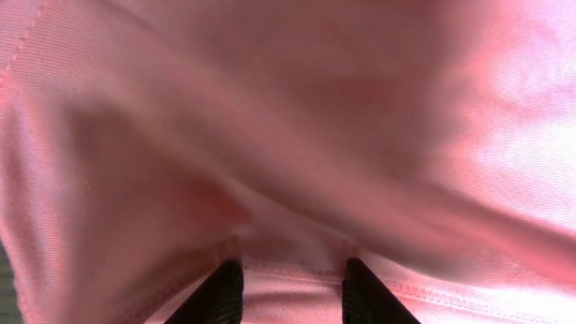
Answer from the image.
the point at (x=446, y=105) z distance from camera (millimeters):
91
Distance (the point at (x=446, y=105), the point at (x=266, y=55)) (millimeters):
49
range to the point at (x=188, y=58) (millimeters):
83
